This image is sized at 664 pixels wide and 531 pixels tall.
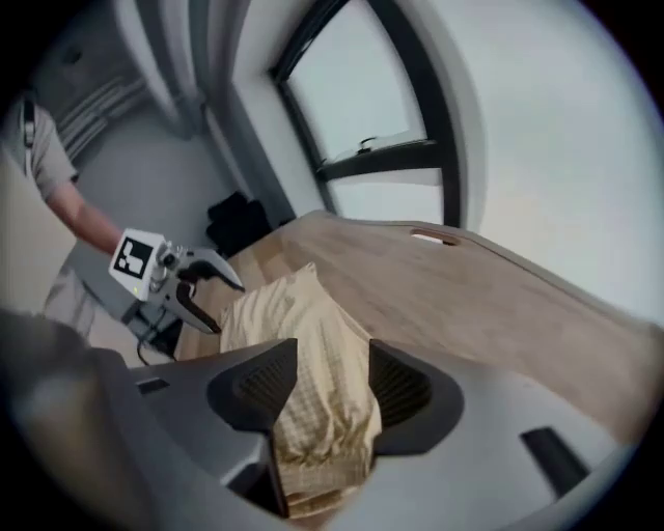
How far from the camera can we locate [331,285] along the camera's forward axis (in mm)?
311

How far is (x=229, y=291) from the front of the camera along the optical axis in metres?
0.432

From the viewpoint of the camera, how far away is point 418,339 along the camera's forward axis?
0.564ft

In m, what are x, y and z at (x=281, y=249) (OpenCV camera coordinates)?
(-0.182, -0.047, 0.554)

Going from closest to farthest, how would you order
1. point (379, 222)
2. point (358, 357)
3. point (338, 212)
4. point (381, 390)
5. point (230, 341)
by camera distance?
point (381, 390), point (358, 357), point (230, 341), point (379, 222), point (338, 212)

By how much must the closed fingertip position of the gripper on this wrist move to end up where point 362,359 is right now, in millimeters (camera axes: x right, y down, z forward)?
(46, 70, 71)

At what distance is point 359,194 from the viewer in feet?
3.126

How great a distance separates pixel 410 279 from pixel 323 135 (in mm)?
1091

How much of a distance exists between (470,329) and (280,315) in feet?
0.964

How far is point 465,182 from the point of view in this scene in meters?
0.395

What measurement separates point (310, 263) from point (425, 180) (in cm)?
58.4

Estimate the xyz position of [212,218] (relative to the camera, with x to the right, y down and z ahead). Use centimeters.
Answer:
(-96.4, -35.5, 106.0)

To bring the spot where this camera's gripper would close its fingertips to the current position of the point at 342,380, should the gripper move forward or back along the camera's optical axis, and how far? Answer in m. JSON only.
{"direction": "forward", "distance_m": 0.054}

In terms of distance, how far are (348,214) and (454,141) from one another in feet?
2.967

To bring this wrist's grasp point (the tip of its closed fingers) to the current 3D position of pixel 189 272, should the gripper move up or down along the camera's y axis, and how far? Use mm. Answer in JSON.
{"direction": "up", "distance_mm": 38}

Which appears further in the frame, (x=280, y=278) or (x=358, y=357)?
(x=280, y=278)

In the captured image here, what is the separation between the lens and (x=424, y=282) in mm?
237

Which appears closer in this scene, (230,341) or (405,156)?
(230,341)

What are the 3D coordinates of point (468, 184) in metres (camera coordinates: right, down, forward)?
(0.470, -0.269, 0.402)

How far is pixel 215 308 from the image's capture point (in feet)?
1.261

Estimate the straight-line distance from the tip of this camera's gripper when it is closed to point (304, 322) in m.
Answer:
0.150

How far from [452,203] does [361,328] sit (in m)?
0.547

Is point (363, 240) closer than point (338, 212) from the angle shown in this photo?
Yes

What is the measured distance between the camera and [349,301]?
0.864ft

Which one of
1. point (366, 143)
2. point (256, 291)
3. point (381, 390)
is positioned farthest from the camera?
point (366, 143)

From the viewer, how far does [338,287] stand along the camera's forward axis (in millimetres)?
300

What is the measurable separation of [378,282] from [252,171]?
174.6 centimetres
